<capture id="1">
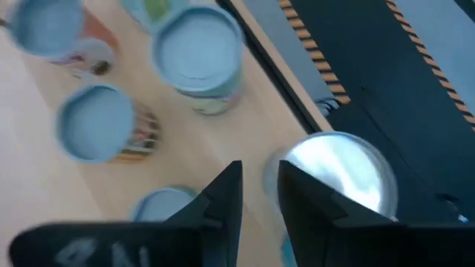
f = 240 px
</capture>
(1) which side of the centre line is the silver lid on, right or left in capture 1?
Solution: right
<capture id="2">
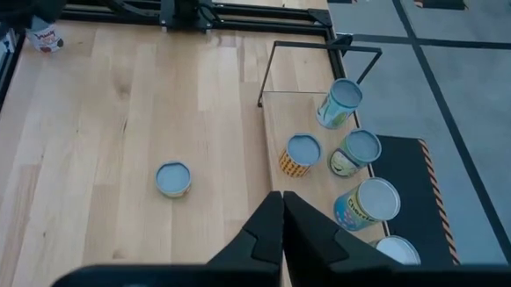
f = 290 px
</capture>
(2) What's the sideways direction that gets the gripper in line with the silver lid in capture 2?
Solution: right
